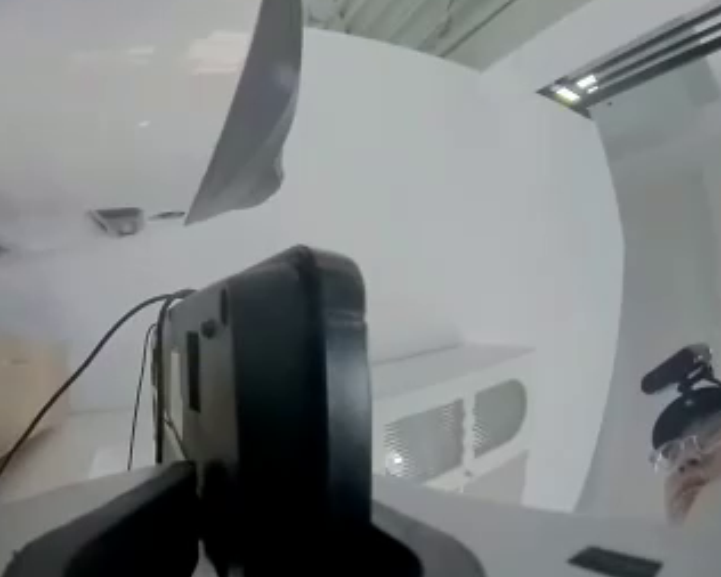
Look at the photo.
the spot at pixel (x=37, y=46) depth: 15 cm
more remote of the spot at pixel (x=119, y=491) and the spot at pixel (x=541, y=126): the spot at pixel (x=541, y=126)
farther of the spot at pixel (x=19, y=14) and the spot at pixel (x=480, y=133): the spot at pixel (x=480, y=133)
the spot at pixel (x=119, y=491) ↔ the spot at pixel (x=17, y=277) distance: 80 cm
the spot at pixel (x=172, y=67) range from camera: 24 cm
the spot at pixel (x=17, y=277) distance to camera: 50 cm
